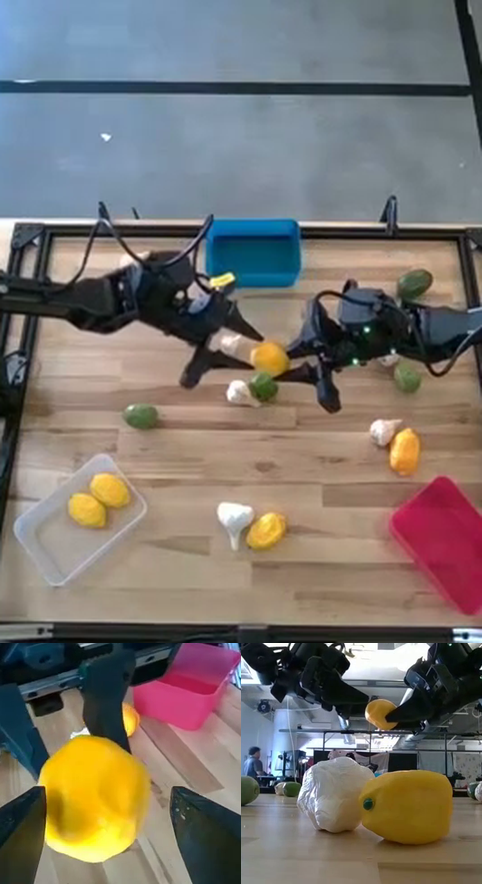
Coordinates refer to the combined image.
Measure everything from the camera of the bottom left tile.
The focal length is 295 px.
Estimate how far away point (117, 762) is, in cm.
11.7
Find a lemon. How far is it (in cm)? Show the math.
Position in the image: (95, 798)
Opposite edges: (68, 856), (112, 742)
Size in pixels = √((112 − 68)² + (856 − 742)²) = 122 px
Physical size ≈ 4.9 cm
Distance = focal length × physical size ÷ size in pixels = 295 × 4.9 ÷ 122 = 11.8 cm
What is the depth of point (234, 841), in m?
0.068
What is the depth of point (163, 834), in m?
0.308
